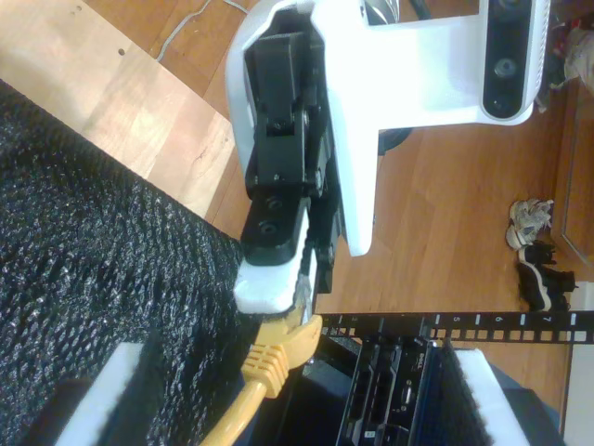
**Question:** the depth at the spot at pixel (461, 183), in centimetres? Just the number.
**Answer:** 293.3

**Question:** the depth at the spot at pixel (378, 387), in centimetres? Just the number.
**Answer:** 59.5

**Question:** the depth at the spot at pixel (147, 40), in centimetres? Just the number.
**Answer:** 173.6

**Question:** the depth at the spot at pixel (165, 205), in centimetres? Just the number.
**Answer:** 58.0

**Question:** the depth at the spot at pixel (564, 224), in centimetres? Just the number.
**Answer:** 350.1

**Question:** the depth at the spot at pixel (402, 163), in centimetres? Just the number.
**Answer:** 257.9

